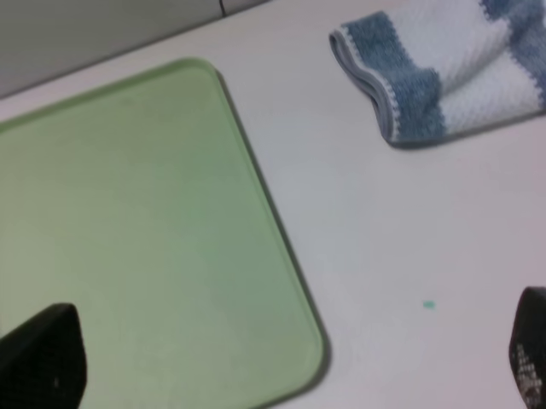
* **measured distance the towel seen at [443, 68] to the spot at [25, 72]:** 448 mm
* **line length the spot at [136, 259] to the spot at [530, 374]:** 413 mm
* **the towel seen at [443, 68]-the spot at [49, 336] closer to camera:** the spot at [49, 336]
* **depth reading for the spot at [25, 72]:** 589 mm
